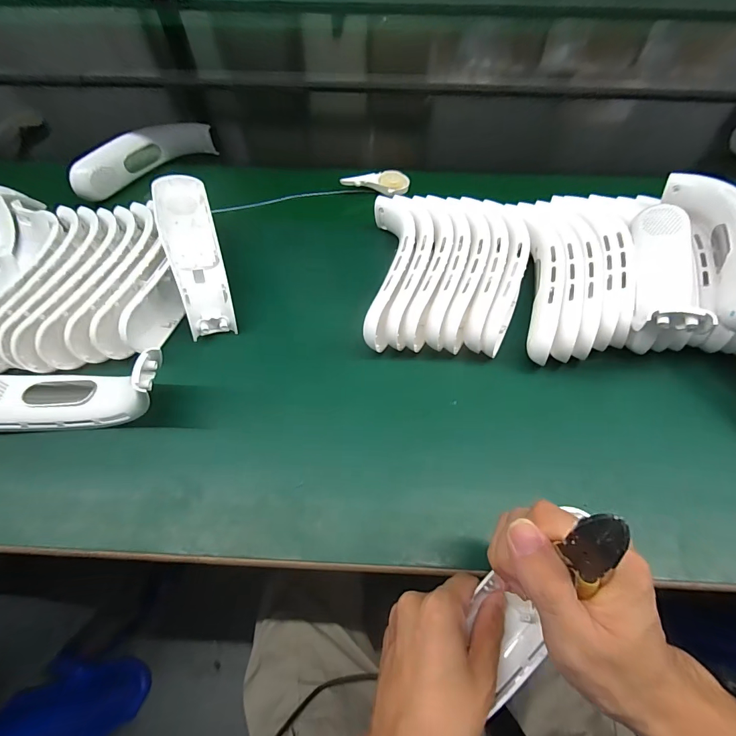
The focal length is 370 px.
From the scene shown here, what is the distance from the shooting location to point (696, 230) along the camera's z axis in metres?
0.388

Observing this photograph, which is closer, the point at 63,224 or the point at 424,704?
the point at 424,704

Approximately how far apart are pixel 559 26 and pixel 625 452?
1.802 metres

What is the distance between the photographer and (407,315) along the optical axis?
33.9 cm

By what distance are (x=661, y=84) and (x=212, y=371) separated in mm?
2152

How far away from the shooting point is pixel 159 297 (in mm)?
384

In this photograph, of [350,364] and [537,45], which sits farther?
[537,45]

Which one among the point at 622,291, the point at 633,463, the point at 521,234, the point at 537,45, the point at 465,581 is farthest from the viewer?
the point at 537,45

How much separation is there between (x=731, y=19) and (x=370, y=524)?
2078mm

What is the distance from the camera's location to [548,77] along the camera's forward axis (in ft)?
5.059

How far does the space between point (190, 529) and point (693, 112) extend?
2627mm

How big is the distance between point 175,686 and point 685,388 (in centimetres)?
108.4

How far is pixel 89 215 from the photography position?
0.422 metres

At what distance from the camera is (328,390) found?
358 mm

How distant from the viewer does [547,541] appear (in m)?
0.180

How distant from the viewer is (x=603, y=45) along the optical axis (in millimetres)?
1420

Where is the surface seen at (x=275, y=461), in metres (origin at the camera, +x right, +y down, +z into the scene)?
(-0.079, 0.080, 0.321)

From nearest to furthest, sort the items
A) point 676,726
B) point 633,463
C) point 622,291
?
1. point 676,726
2. point 633,463
3. point 622,291

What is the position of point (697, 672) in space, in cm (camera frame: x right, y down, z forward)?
(16.6, 15.4, 18.9)

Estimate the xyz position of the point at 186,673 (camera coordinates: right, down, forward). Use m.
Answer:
(-0.397, 0.667, 0.824)

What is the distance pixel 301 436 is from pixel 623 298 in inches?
12.67

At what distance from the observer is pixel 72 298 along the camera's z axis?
13.66 inches

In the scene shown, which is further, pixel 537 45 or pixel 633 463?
pixel 537 45
